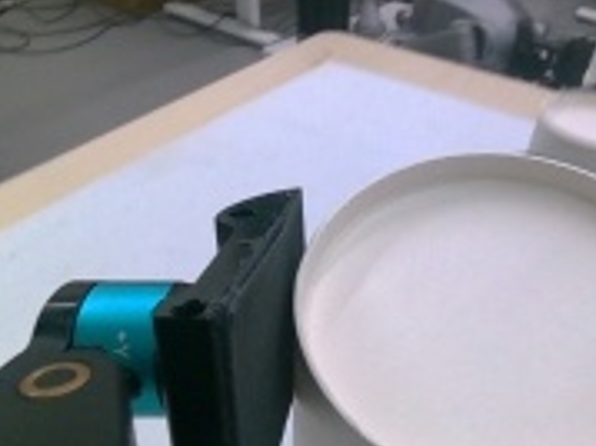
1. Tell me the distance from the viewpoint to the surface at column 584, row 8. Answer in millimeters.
2712 millimeters.
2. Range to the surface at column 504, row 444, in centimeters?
7.6 centimeters.
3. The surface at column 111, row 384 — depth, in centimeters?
7.2 centimeters.
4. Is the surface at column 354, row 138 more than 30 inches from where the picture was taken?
No.
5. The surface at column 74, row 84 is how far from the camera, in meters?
2.133 meters.
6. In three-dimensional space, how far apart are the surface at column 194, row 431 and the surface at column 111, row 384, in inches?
0.4 inches.
